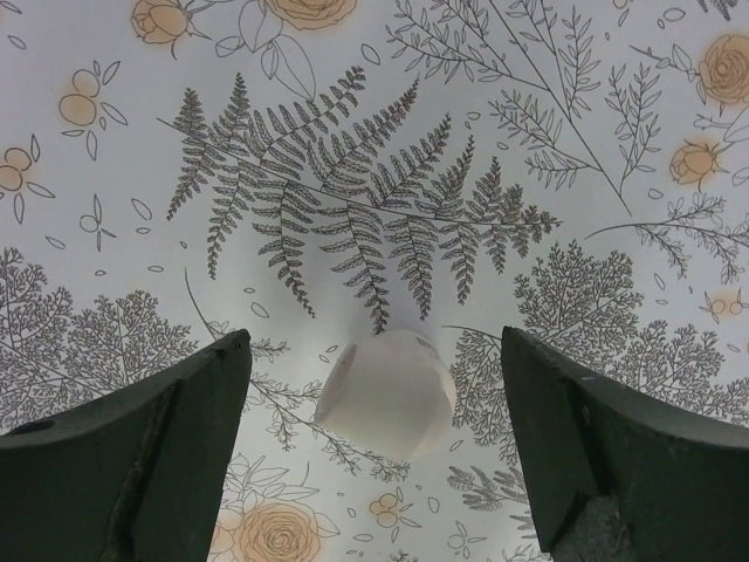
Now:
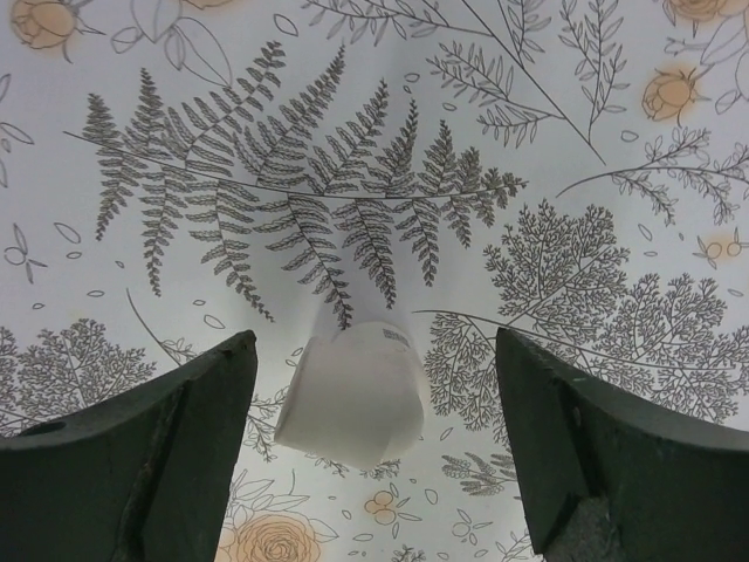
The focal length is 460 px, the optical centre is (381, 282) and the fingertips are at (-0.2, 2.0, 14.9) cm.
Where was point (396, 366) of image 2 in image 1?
[430, 369]
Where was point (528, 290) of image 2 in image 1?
[549, 320]
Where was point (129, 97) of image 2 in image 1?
[221, 96]
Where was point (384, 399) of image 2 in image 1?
[418, 396]
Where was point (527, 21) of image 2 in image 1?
[579, 82]
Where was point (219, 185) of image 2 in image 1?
[287, 186]
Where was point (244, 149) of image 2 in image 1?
[315, 156]
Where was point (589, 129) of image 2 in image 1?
[621, 183]
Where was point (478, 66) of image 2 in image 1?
[532, 114]
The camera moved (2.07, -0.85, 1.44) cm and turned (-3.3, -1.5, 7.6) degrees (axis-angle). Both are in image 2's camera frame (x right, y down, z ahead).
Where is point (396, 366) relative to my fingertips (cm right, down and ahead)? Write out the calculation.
In image 1: (430, 369)
Lens distortion: small
With the camera's turn undone = (430, 369) rotated by (3.3, 1.5, -7.6) degrees = (451, 334)
Parallax in x = 451 - 396 = 55 px
Pixels from centre = 451 - 381 = 70 px
Depth = (focal length · move right - pixels from centre · move ahead) / parallax = (460 · 2.07 - 70 · 1.44) / 55 = (952.2 - 100.8) / 55 = 851.4 / 55 = 15.5 cm
Right of the camera = (x - centre x) · depth / focal length = (396 - 381) · 15.5 / 460 = 0.5 cm
Down from the camera = (y - centre y) · depth / focal length = (366 - 282) · 15.5 / 460 = 2.8 cm
From the fingertips = (right, down, depth) - fingertips = (0.5, 2.8, 15.5) - (-0.2, 2.0, 14.9) = (0.7, 0.8, 0.6) cm
Between the fingers? maybe
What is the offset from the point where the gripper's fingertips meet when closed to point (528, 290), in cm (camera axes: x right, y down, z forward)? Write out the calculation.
In image 1: (549, 320)
Lens distortion: small
With the camera's turn undone = (549, 320) rotated by (3.3, 1.5, -7.6) degrees = (564, 270)
Parallax in x = 564 - 528 = 36 px
Pixels from centre = 564 - 381 = 183 px
Depth = (focal length · move right - pixels from centre · move ahead) / parallax = (460 · 2.07 - 183 · 1.44) / 36 = (952.2 - 263.52) / 36 = 688.68 / 36 = 19.1 cm
Right of the camera = (x - centre x) · depth / focal length = (528 - 381) · 19.1 / 460 = 6.1 cm
Down from the camera = (y - centre y) · depth / focal length = (290 - 282) · 19.1 / 460 = 0.3 cm
From the fingertips = (right, down, depth) - fingertips = (6.1, 0.3, 19.1) - (-0.2, 2.0, 14.9) = (6.3, -1.7, 4.2) cm
Between the fingers? no
